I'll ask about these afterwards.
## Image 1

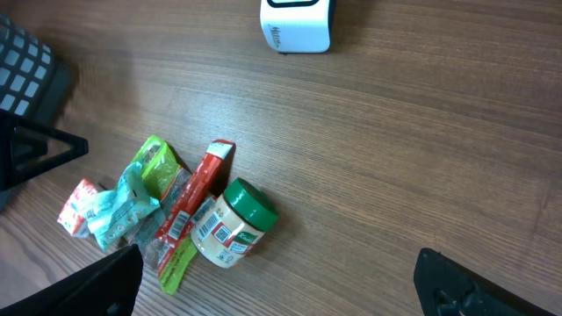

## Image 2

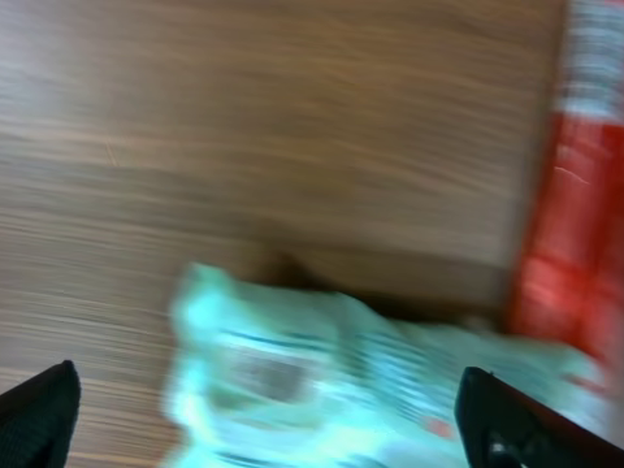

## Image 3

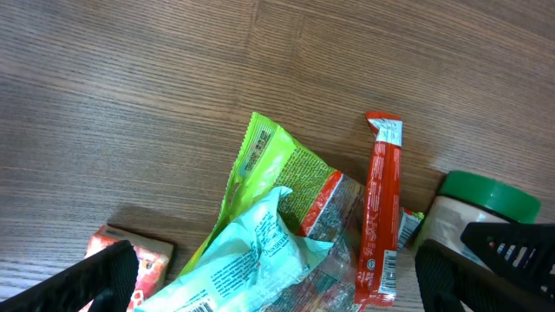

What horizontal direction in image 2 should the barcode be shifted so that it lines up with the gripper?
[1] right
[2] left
2
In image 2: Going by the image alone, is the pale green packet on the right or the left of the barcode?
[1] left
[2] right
1
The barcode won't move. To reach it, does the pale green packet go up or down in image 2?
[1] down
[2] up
2
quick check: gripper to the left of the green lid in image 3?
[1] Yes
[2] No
1
